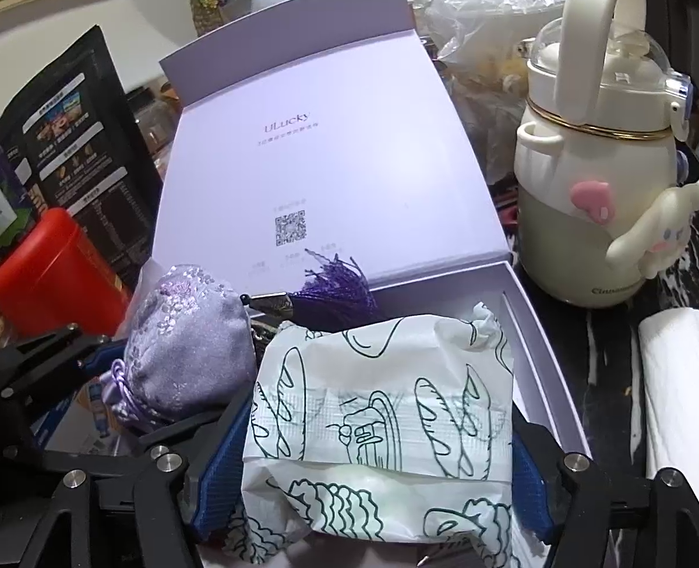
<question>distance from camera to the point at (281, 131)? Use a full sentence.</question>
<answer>The estimated depth of the point at (281, 131) from the camera is 9 inches.</answer>
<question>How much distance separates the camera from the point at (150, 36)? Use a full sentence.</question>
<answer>The distance between the lens and the point at (150, 36) is 16 inches.</answer>
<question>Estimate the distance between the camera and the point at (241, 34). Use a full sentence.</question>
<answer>Relative to the camera, the point at (241, 34) sits at a depth of 10 inches.</answer>
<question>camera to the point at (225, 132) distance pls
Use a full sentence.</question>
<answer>The distance between the lens and the point at (225, 132) is 10 inches.</answer>
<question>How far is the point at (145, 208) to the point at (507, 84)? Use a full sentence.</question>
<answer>The estimated distance from the point at (507, 84) to the point at (145, 208) is 13 inches.</answer>
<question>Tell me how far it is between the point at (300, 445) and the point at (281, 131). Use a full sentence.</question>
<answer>The vector from the point at (300, 445) to the point at (281, 131) has a length of 8 inches.</answer>
